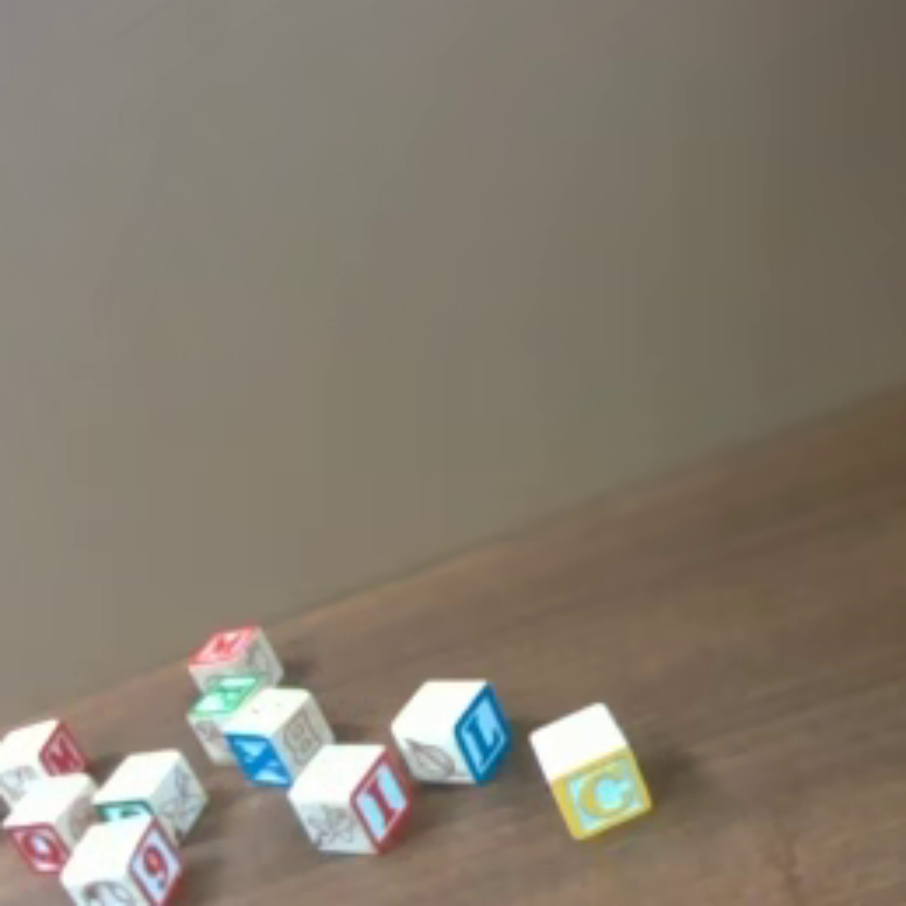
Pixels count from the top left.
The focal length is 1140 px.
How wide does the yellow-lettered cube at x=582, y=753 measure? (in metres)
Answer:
0.029 metres
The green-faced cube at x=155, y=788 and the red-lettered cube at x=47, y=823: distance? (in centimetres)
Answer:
It comes to 5.3 centimetres.
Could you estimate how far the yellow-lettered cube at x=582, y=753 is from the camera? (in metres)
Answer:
It's roughly 0.385 metres from the lens.
